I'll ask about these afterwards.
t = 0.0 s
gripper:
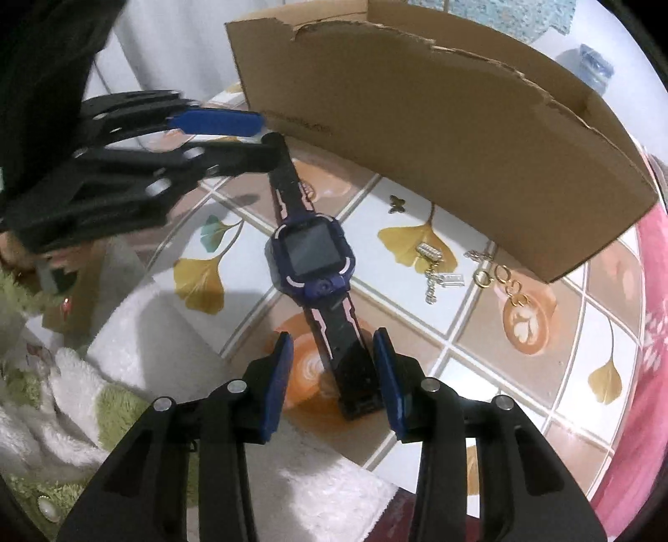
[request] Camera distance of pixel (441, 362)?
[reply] Roughly 110 mm.
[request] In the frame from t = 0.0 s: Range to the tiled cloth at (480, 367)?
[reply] That's 108 mm.
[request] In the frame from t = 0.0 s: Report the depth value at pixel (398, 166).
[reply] Somewhere near 156 mm.
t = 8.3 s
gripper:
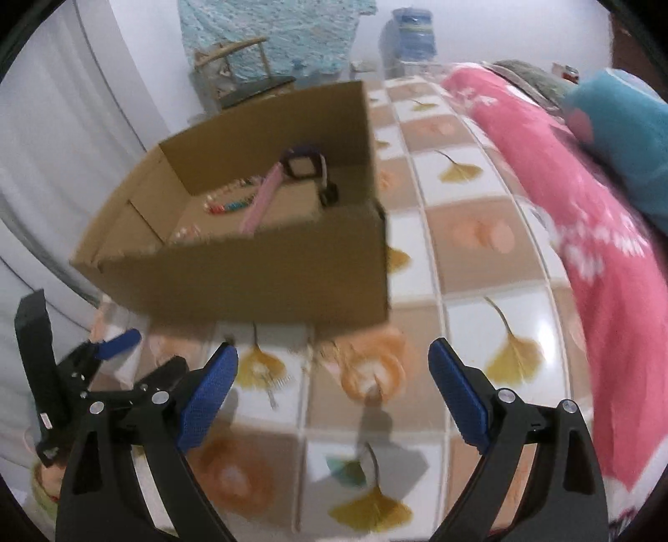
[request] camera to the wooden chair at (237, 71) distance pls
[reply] Approximately 1282 mm.
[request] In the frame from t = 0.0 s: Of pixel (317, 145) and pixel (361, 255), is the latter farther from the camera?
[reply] No
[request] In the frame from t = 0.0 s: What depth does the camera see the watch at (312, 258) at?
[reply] Around 131 mm.
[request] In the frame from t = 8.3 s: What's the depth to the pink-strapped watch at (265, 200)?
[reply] Approximately 284 mm.
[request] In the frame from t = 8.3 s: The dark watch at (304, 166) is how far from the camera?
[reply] That's 296 mm.
